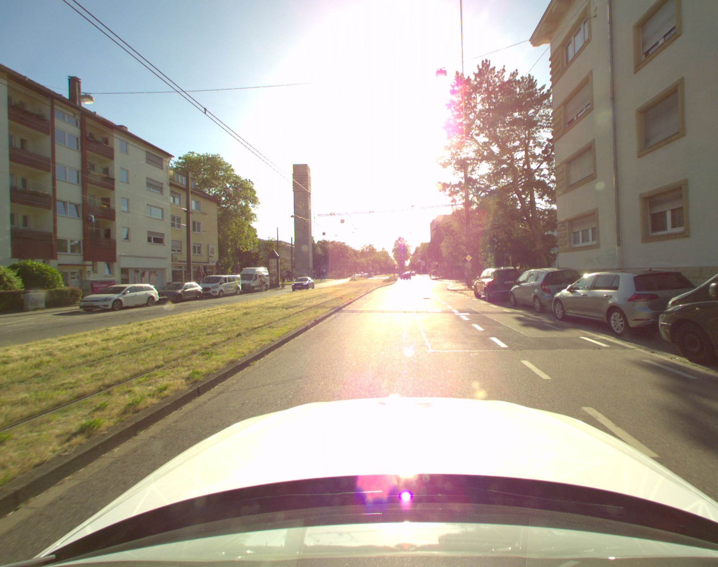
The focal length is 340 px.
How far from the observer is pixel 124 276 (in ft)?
117

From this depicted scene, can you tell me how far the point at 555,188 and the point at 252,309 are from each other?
16873mm

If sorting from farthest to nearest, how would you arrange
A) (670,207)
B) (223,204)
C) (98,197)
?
(223,204) → (98,197) → (670,207)

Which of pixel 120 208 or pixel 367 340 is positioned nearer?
pixel 367 340

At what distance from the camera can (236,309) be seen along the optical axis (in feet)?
48.2

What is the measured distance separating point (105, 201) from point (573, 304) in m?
39.0

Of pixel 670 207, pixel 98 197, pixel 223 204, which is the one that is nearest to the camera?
pixel 670 207

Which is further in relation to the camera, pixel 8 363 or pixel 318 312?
pixel 318 312

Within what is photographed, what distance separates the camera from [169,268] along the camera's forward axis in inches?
1592

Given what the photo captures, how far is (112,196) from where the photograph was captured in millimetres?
33466

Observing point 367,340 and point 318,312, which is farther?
point 318,312

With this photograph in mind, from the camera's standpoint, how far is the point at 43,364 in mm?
6227

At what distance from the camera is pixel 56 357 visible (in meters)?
6.55

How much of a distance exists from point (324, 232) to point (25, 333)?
77.7ft

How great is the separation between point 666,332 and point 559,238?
45.9 feet

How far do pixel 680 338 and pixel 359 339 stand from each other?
6050 millimetres

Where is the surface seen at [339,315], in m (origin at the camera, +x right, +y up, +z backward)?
(-0.65, -1.15, -12.59)

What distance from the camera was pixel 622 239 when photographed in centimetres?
1223

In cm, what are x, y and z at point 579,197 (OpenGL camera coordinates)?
(1095, 418, -1524)

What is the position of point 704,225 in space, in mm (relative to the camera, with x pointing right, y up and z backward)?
(10151, 1661, -8590)

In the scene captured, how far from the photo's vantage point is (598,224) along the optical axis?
13703 millimetres

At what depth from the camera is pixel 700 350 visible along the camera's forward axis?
4.72m

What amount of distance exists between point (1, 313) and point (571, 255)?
30.5 metres
